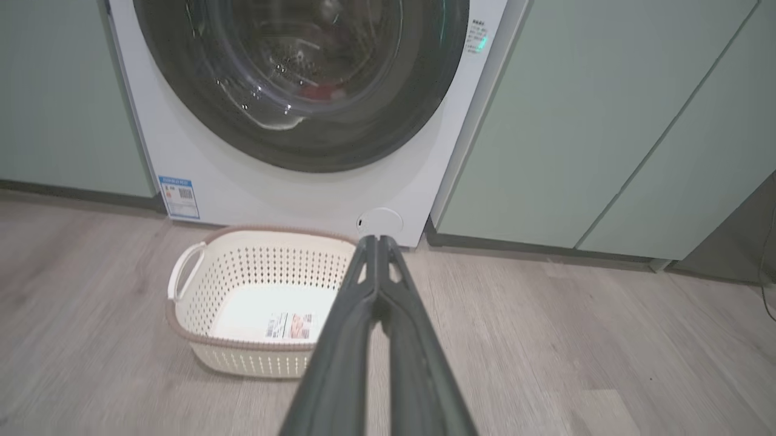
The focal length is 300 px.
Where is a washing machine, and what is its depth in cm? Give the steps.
Location: (300, 94)
Endpoints: (137, 123), (461, 123)
Span in the image = 461 - 137 = 324 px
Actual span: about 60.5 cm
Depth = focal length * actual span / span in the image = 300 * 60.5 / 324 = 56.0 cm
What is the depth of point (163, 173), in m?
0.604
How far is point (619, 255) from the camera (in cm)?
87.6
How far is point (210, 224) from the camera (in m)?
0.729
